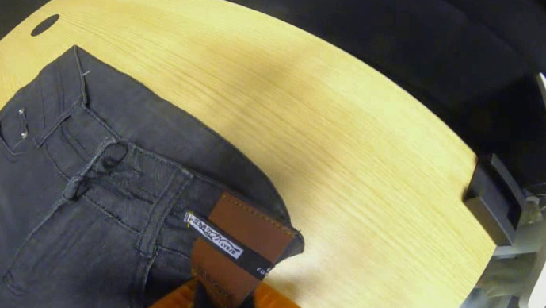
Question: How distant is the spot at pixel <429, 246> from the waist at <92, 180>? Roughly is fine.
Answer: About 23 centimetres, straight-line.

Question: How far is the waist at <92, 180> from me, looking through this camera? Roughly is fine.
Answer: Approximately 13 centimetres.

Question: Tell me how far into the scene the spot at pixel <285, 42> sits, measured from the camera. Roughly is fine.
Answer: Somewhere near 19 centimetres.

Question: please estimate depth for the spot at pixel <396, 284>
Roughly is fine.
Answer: The spot at pixel <396, 284> sits about 13 centimetres away.

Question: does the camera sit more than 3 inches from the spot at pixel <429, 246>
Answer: yes

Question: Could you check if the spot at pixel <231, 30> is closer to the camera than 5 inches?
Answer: no

